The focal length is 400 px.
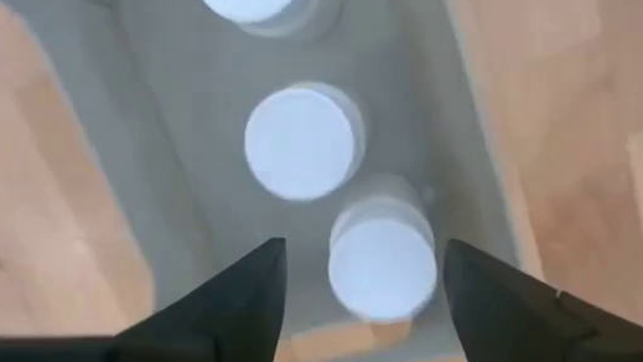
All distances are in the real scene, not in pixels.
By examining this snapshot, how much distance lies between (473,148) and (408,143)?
0.03 m

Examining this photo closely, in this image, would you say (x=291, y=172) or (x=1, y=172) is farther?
(x=1, y=172)

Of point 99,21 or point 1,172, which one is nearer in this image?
point 99,21

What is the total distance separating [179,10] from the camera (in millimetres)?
195

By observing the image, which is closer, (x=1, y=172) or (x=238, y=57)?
(x=238, y=57)

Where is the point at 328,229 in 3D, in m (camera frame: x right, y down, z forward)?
(0.004, 0.026, 0.207)

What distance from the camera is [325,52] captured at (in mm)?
188

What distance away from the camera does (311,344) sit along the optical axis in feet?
0.74

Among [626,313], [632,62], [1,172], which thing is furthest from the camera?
[1,172]

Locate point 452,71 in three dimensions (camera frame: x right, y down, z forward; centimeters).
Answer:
(6.0, -5.0, 18.2)

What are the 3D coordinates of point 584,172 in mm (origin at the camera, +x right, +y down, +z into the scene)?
(122, -4, 182)

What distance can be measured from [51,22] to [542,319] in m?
0.25

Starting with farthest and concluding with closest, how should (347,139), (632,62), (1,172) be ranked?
1. (1,172)
2. (632,62)
3. (347,139)

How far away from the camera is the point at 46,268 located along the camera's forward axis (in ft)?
0.80

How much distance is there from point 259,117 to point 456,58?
0.10 m

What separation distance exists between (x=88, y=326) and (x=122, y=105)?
141 mm

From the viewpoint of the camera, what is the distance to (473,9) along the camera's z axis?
6.89 inches

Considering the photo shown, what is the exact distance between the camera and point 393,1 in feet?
0.59

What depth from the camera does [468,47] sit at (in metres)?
0.18

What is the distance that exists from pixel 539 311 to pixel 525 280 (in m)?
0.01

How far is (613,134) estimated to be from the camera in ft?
0.58

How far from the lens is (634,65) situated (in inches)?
6.67

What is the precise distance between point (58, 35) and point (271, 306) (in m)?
0.20
